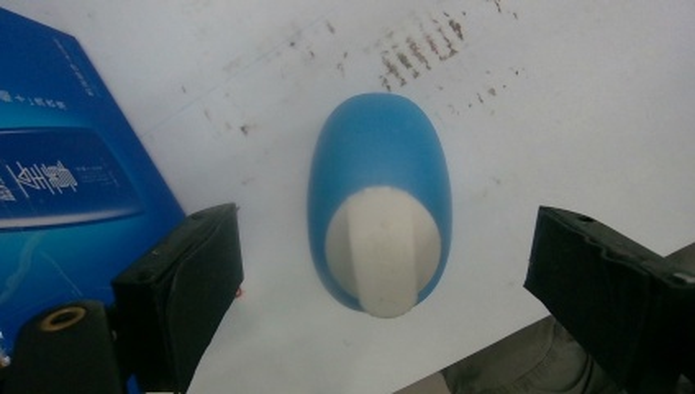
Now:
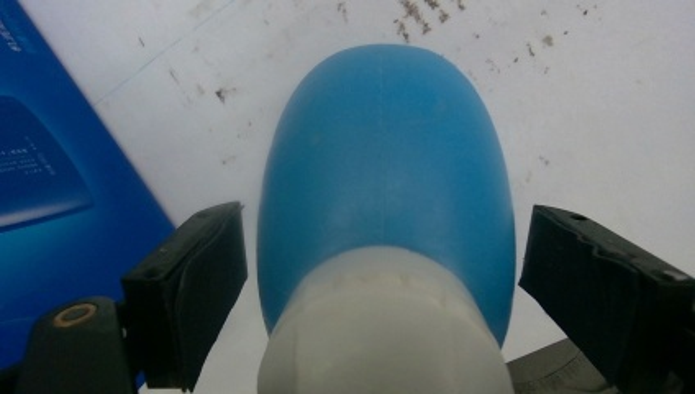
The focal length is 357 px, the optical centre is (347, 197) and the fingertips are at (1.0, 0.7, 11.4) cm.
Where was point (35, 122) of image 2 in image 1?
[105, 147]
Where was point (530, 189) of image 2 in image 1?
[486, 202]
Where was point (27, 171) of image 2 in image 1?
[102, 183]
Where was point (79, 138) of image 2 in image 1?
[132, 162]
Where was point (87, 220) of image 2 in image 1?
[140, 224]
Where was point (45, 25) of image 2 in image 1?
[108, 76]
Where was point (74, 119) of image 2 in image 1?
[128, 147]
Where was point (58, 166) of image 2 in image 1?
[121, 181]
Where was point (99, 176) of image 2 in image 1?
[146, 192]
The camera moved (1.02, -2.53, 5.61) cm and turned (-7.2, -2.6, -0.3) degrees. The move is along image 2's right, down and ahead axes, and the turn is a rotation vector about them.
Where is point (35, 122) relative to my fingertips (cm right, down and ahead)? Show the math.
In image 1: (105, 147)
Lens distortion: small
With the camera's turn undone = (105, 147) rotated by (7.2, 2.6, 0.3) degrees = (123, 101)
Shift in x = 123 - 35 = 88 px
Pixels from centre = 123 - 347 = -224 px
Depth = (focal length * move right - pixels from centre * move ahead) / shift = (357 * 1.02 - (-224) * 5.61) / 88 = (364.14 - (-1256.64)) / 88 = 1620.78 / 88 = 18.4 cm
Right of the camera ~ -16.3 cm
Down from the camera ~ -3.9 cm
Offset = (right, down, depth) - fingertips = (-16.3, -3.9, 18.4) - (1.0, 0.7, 11.4) = (-17.3, -4.6, 7.0) cm
If I closed now, would that point be between the fingertips? no
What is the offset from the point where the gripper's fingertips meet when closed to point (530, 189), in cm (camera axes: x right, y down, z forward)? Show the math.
In image 1: (486, 202)
Lens distortion: small
With the camera's turn undone = (486, 202) rotated by (7.2, 2.6, 0.3) degrees = (506, 157)
Shift in y = 157 - 189 = -32 px
Pixels from centre = 157 - 197 = -40 px
Depth = (focal length * move down - pixels from centre * move ahead) / shift = (357 * (-2.53) - (-40) * 5.61) / (-32) = (-903.21 - (-224.4)) / (-32) = -678.81 / (-32) = 21.2 cm
Right of the camera = (x - centre x) * depth / focal length = (530 - 347) * 21.2 / 357 = 10.9 cm
Down from the camera = (y - centre y) * depth / focal length = (189 - 197) * 21.2 / 357 = -0.5 cm
Offset = (right, down, depth) - fingertips = (10.9, -0.5, 21.2) - (1.0, 0.7, 11.4) = (9.9, -1.2, 9.8) cm
If I closed now, would that point be between the fingertips? no
